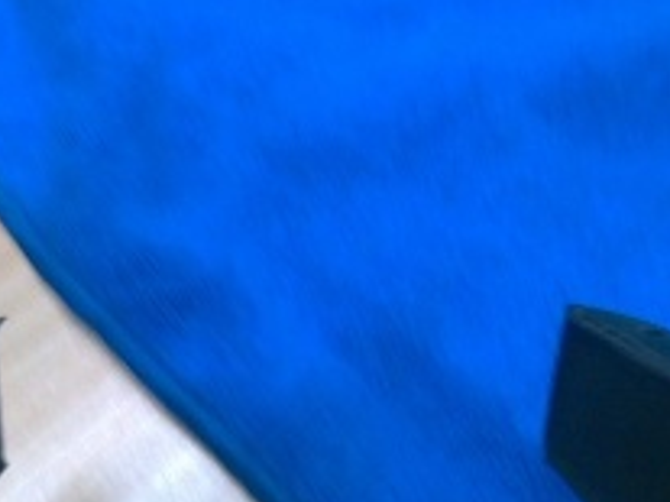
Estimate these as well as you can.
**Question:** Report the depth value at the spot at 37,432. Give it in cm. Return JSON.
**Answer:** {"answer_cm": 12.7}

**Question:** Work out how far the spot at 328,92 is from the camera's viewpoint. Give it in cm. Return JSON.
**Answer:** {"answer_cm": 18.6}

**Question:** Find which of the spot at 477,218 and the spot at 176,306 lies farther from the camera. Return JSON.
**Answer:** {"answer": "spot at 477,218"}

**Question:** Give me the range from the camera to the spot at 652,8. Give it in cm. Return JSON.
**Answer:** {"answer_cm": 22.6}

